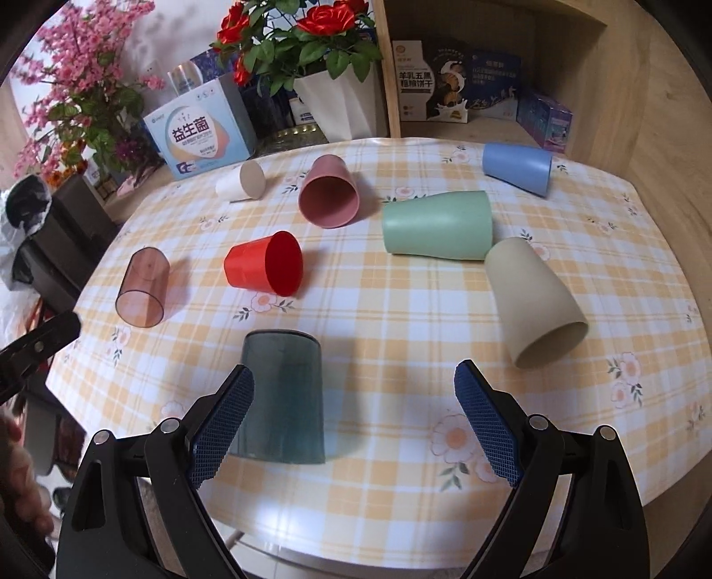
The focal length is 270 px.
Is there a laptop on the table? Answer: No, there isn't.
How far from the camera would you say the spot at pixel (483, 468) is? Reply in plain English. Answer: Maybe 16.1 cm.
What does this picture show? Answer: A black two-jawed gripper reaches over a table with a plaid floral cover, where cups of various colours are lying on their sides, with flowers and boxes behind.
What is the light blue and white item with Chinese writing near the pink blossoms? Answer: It is a box.
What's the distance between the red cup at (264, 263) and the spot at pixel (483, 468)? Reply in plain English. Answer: The distance is about 25.1 cm.
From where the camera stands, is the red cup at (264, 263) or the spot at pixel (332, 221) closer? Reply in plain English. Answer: I'd say the red cup at (264, 263).
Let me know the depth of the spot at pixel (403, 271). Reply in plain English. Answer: It's about 27.9 cm away.
